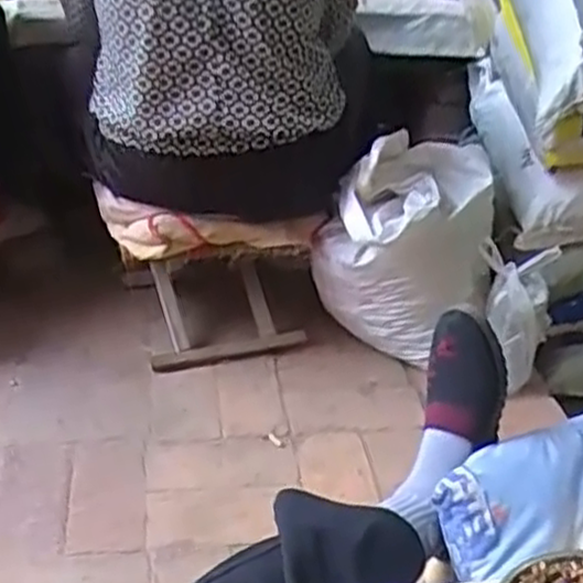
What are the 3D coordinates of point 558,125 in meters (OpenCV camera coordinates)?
(0.423, -0.254, 1.392)

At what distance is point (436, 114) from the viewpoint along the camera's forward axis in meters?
1.943

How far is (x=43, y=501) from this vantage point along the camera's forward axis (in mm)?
1129

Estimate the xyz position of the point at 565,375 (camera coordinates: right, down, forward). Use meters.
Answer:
(0.533, 0.170, 1.606)

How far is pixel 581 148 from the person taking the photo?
4.653 ft

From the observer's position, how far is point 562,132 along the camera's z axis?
1.396 meters

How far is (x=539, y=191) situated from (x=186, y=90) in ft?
2.199

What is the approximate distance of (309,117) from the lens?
1348 mm

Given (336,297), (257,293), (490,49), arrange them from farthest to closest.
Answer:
(490,49)
(257,293)
(336,297)

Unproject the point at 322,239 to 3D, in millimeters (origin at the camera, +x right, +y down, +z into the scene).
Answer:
(50, -81, 1433)

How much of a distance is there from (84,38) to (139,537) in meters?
0.948

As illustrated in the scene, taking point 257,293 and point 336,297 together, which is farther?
point 257,293

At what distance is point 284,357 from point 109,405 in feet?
1.100

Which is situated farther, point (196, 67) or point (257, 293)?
point (257, 293)

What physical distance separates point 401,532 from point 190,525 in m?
0.449

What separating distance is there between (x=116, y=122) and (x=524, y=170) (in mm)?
753

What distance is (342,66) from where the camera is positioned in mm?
1748

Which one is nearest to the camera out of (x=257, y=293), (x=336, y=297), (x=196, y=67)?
(x=196, y=67)

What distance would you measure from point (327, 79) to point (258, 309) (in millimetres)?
474

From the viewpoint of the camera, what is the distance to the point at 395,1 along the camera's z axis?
199.1 centimetres

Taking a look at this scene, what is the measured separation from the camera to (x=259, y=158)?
133.5cm

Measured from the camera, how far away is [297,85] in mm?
1328
